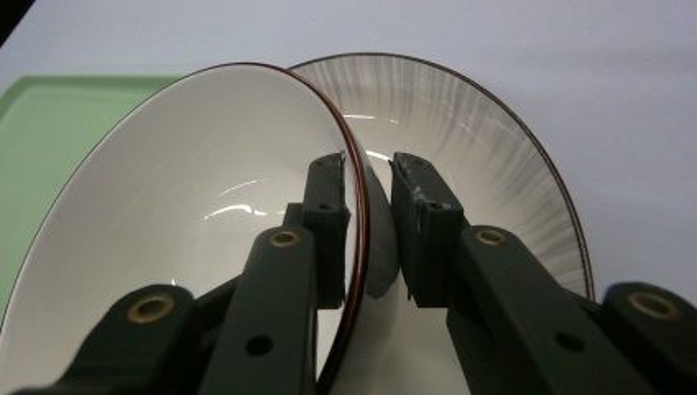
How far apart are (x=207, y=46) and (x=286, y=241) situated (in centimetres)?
23.9

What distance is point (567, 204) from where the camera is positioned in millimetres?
89

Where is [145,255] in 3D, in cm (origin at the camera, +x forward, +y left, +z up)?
(17.2, 9.8, -2.8)

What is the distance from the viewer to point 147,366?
1.84 inches

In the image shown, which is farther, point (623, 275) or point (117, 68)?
point (117, 68)

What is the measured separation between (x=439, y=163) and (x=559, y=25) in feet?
0.258

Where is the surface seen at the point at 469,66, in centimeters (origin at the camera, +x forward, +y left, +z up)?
(15.6, -5.3, 5.7)

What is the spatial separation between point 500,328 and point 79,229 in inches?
6.90

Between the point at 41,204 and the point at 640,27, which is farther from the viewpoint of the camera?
the point at 41,204

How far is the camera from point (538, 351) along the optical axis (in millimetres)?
46

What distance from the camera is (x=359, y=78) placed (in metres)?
0.147

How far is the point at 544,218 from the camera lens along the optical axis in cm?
9.7

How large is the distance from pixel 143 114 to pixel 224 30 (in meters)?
0.138

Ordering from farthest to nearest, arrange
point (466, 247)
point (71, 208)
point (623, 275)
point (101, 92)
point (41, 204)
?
point (101, 92), point (41, 204), point (71, 208), point (623, 275), point (466, 247)

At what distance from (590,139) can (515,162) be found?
0.128 feet

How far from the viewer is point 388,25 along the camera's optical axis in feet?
0.616

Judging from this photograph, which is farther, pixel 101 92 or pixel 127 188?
pixel 101 92

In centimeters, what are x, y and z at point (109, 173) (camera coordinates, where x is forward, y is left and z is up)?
(16.1, 10.8, 1.1)

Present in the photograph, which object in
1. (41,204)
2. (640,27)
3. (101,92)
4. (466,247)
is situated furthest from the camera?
(101,92)

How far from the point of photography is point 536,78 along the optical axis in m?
0.140

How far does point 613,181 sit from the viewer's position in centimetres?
11.5

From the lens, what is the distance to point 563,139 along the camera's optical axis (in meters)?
0.127

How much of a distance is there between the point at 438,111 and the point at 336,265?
0.254 ft
